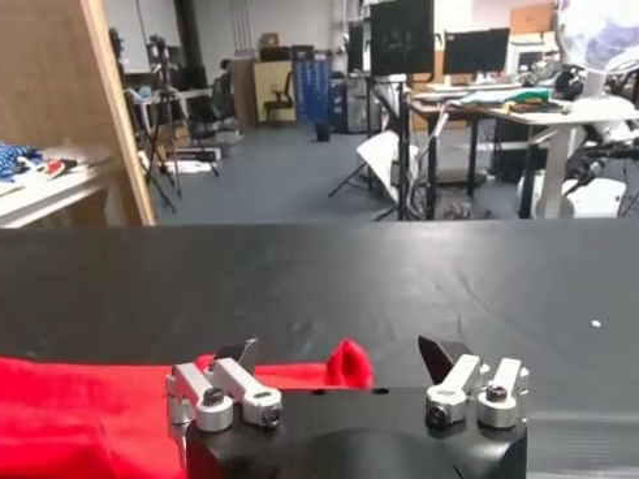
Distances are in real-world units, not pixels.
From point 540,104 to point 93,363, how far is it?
5.251 ft

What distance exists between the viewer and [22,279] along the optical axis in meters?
0.49

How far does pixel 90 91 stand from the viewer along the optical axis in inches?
53.49

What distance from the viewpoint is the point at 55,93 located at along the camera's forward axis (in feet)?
4.43

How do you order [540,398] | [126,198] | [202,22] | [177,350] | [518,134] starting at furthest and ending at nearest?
[202,22], [518,134], [126,198], [177,350], [540,398]

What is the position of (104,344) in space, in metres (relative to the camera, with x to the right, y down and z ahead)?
(-0.182, 0.089, 0.361)

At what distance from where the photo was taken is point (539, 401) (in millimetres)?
272

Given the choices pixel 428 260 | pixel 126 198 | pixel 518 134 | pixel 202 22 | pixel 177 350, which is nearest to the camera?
pixel 177 350

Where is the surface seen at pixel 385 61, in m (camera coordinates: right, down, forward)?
(0.314, -0.838, 2.035)

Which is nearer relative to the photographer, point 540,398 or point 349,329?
point 540,398

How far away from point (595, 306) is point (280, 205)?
3009mm

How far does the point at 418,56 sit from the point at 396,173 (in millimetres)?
1284

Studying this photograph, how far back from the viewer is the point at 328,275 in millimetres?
447

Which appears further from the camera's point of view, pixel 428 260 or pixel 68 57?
pixel 68 57

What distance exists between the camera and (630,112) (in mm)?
1269

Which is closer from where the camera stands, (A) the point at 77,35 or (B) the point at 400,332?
(B) the point at 400,332

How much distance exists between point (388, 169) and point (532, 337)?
114.41 inches

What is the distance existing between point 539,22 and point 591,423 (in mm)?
6742

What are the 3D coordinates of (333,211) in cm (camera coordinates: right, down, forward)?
(10.3, -19.9, 309.6)

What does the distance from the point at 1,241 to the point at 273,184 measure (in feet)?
10.83

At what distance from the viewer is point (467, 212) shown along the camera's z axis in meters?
2.74

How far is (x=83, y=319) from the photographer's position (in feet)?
1.31

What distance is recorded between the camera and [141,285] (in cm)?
45.6
